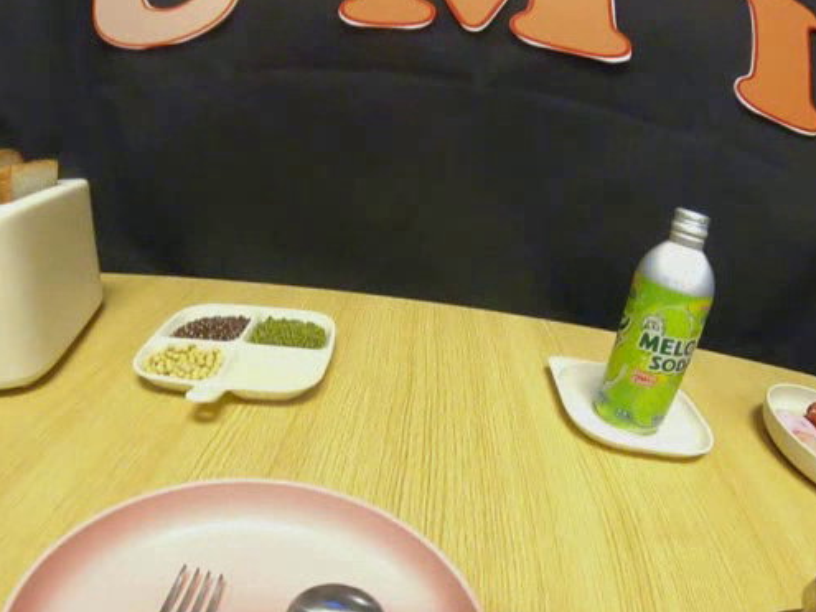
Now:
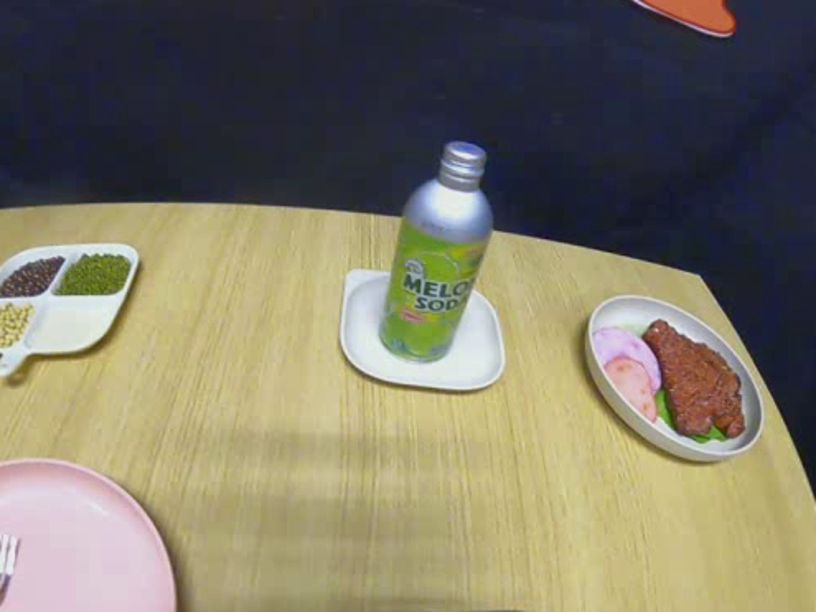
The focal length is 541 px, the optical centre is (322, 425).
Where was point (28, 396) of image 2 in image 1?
[223, 434]
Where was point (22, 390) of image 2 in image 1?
[213, 427]
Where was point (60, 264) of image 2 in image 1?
[244, 322]
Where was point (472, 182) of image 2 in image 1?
[700, 241]
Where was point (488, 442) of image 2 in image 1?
[718, 501]
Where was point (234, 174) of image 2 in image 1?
[402, 276]
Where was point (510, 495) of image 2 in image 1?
[751, 545]
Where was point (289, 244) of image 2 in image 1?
[477, 335]
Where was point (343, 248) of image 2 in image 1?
[530, 342]
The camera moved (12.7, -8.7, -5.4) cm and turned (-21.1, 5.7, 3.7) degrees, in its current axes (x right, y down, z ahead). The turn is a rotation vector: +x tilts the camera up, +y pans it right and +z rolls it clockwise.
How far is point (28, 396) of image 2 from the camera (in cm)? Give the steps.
In image 1: (223, 434)
Lens distortion: too large to triangulate
Depth by eye ~ 37.3 cm
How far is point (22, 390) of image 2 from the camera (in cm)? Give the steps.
In image 1: (213, 427)
Lens distortion: too large to triangulate
Depth by eye ~ 37.5 cm
